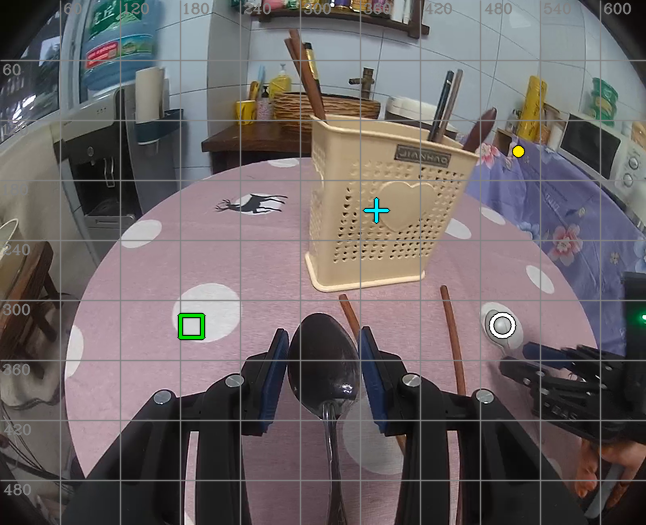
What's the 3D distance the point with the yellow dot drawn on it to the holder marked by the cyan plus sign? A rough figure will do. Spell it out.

one thousand one hundred thirty-one millimetres

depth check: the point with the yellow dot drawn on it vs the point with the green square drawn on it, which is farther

the point with the yellow dot drawn on it

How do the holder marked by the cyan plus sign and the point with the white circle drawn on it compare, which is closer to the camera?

the holder marked by the cyan plus sign

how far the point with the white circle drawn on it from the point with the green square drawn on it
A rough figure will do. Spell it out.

three hundred twenty-seven millimetres

